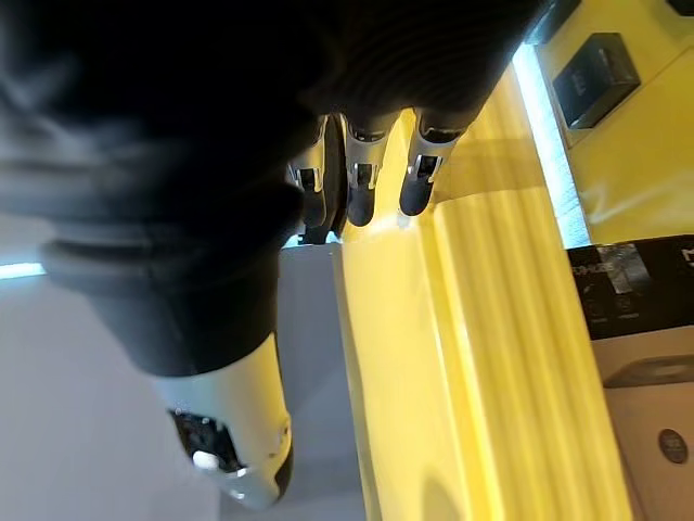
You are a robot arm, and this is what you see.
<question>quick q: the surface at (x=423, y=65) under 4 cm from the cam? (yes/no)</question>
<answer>No.</answer>
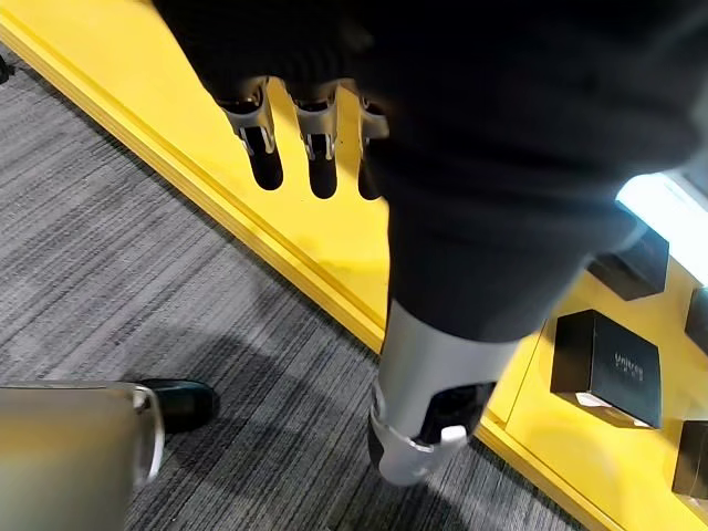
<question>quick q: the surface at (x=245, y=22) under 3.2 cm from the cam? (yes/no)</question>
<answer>No.</answer>
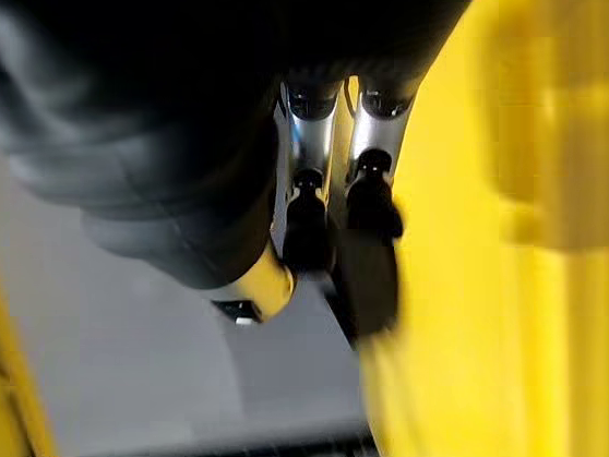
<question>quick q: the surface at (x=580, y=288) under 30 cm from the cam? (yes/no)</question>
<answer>Yes.</answer>
